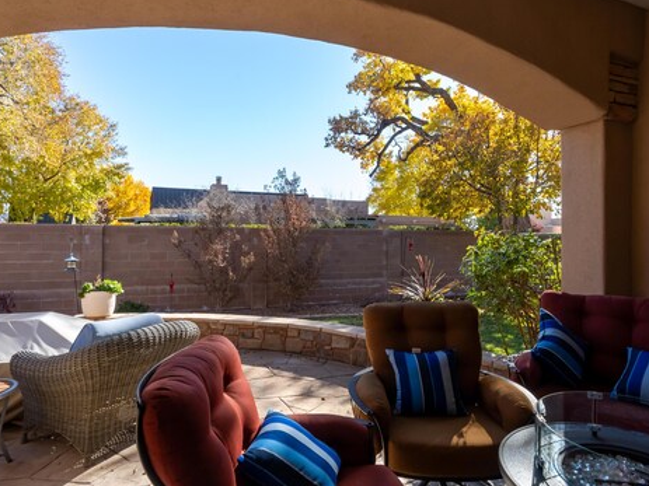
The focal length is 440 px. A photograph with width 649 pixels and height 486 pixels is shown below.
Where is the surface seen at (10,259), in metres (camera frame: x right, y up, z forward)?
(-5.22, -0.28, 7.24)

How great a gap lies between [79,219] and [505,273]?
14.6 meters

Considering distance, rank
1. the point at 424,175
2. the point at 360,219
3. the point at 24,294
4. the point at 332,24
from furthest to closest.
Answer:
the point at 360,219, the point at 424,175, the point at 24,294, the point at 332,24

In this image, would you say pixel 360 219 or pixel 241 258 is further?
pixel 360 219

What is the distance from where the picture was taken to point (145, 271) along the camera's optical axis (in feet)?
26.4

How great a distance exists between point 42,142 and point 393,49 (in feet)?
32.2

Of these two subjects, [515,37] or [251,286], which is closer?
[515,37]

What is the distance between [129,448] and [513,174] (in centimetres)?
760

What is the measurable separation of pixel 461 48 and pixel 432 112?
27.1 feet

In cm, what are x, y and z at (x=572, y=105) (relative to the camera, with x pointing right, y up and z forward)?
(191, 106, 342)

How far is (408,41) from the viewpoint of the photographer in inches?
113

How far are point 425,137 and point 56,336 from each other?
31.4ft

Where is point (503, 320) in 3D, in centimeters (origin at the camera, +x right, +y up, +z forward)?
(233, -100, 574)

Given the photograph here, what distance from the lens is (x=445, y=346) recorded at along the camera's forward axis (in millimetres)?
2850

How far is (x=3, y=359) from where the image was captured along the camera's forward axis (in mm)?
3210

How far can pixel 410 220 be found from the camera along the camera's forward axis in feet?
57.0

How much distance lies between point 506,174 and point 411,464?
7.14 meters

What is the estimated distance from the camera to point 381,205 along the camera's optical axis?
20.6 meters

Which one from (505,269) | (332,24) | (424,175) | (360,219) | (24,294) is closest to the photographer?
(332,24)

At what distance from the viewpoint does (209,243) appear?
327 inches

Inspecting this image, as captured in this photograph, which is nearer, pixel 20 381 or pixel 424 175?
pixel 20 381

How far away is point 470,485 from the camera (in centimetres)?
253

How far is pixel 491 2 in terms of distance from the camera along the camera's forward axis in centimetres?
286
